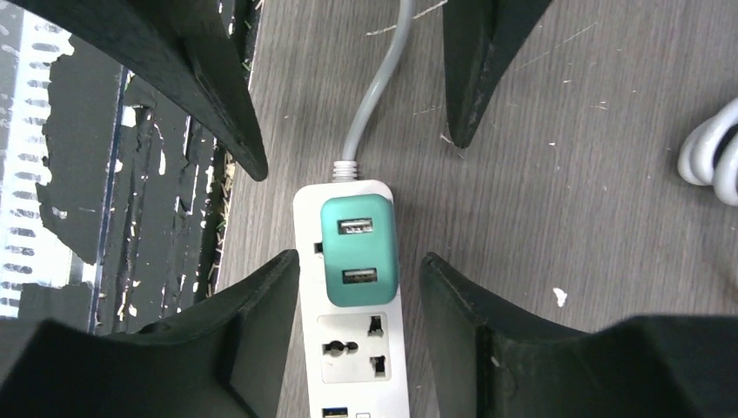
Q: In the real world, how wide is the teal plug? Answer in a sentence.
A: The teal plug is roughly 2.6cm across.
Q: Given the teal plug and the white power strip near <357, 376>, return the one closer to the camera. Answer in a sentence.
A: Between the teal plug and the white power strip near <357, 376>, the one that comes first in depth is the teal plug.
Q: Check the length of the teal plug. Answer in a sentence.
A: The real-world length of the teal plug comes to approximately 3.9cm.
